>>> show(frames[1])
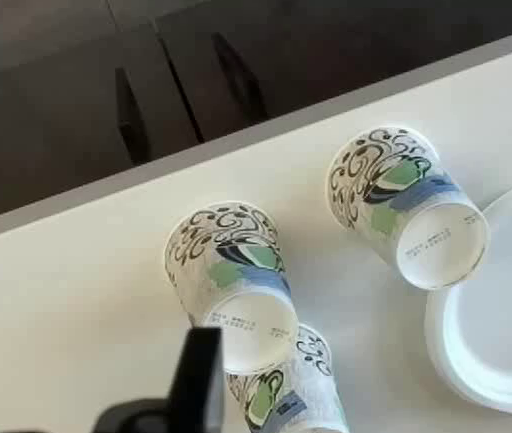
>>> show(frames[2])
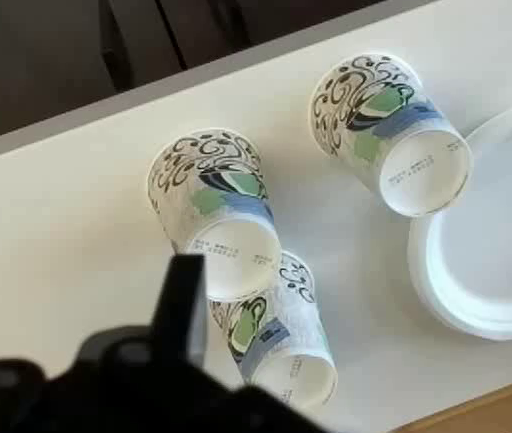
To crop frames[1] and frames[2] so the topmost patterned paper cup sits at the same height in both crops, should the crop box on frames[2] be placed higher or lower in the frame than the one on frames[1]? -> higher
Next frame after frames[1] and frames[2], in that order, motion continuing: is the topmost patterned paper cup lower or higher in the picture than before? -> higher
